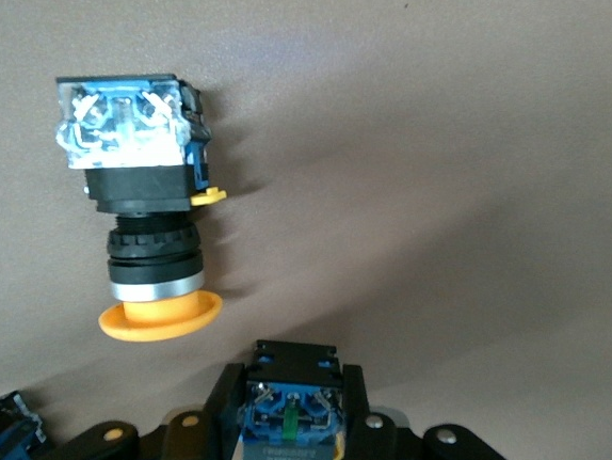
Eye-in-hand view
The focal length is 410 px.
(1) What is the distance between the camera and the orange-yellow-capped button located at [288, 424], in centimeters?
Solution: 13.7
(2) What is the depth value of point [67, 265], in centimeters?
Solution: 15.9
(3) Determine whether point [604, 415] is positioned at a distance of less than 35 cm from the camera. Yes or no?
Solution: yes
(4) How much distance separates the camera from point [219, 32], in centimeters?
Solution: 14.0
